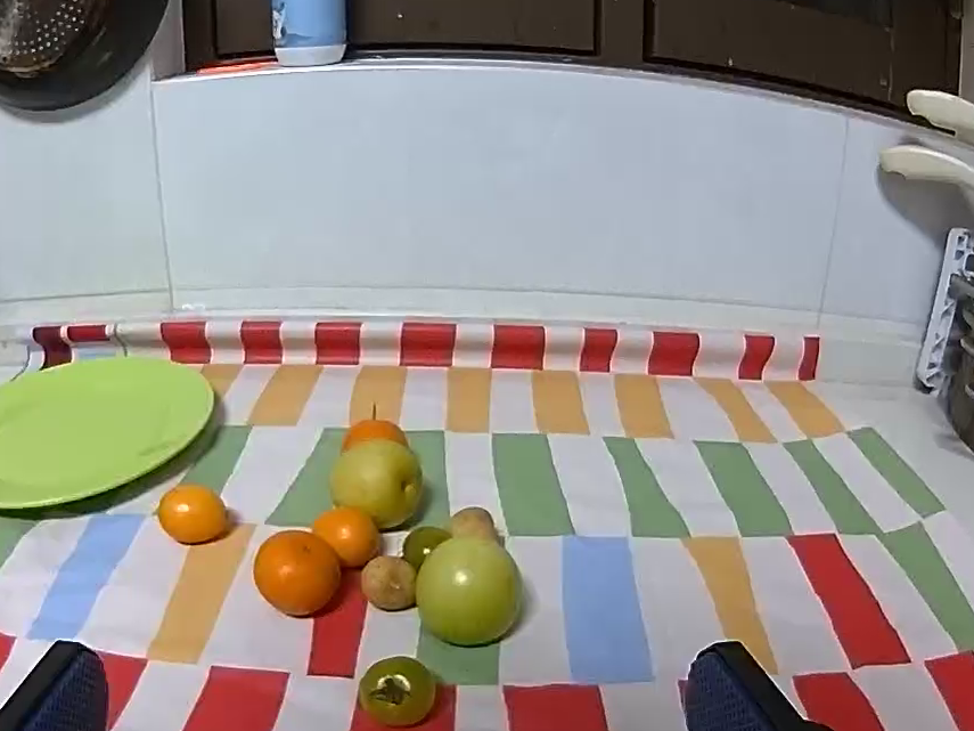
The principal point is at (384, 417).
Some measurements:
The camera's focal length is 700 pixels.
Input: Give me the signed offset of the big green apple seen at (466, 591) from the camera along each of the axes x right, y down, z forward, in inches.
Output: [1.2, 2.6, 11.7]
